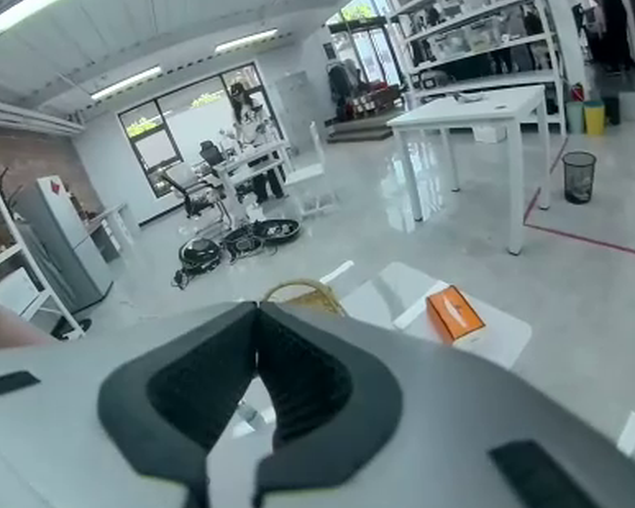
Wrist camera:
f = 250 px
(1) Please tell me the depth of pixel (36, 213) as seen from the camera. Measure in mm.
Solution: 1484
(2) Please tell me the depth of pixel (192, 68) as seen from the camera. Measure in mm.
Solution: 3371
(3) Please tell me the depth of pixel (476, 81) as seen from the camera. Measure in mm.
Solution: 2468
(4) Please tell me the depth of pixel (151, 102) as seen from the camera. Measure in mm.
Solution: 3309
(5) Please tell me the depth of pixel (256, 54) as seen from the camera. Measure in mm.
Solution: 3800
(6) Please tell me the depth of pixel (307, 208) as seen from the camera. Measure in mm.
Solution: 2550
